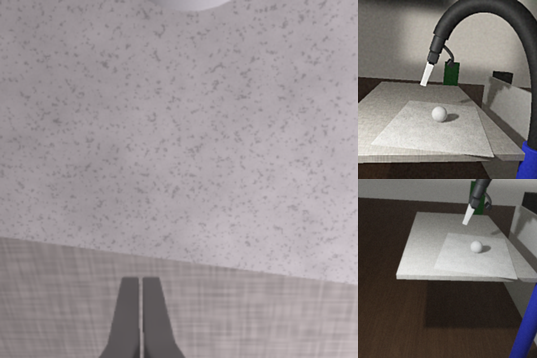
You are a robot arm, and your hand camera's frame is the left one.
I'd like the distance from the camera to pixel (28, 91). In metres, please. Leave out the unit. 0.259
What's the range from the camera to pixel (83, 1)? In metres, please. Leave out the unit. 0.235
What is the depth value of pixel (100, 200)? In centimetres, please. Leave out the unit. 29.5
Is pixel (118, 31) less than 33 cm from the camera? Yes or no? Yes
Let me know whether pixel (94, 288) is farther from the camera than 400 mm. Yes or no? No
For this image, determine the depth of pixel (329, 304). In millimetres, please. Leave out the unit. 339
